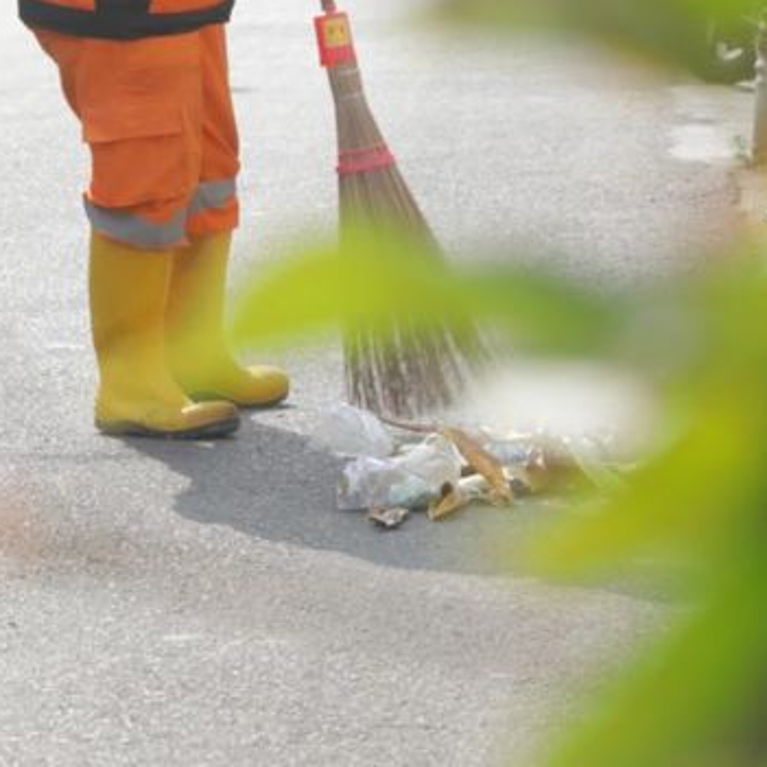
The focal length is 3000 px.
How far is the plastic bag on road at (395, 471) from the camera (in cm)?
456.2
